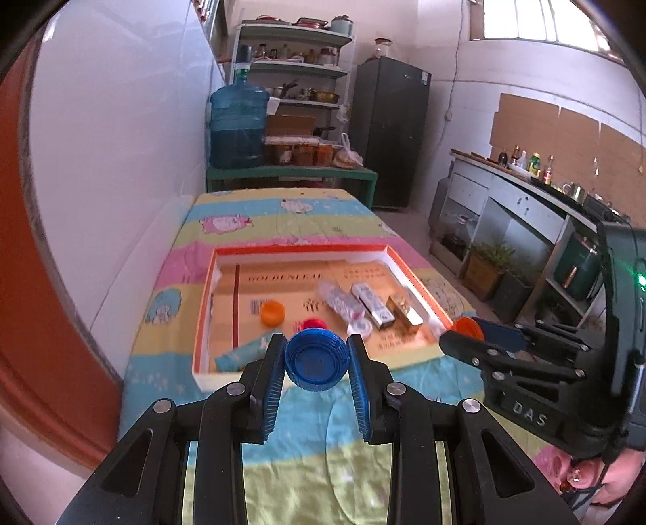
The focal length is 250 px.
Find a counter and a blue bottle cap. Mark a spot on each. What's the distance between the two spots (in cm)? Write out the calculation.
Counter: pixel (521, 202), depth ≈ 90.3 cm
Blue bottle cap: pixel (317, 360), depth ≈ 11.4 cm
Difference across the image ≈ 110.2 cm
Depth difference = 90.3 - 11.4 = 78.9 cm
Total distance = √(difference across the image² + depth difference²) = √(110.2² + 78.9²) = 135.5 cm
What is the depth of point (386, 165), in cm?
207.5
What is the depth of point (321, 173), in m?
1.087
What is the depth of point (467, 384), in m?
0.246
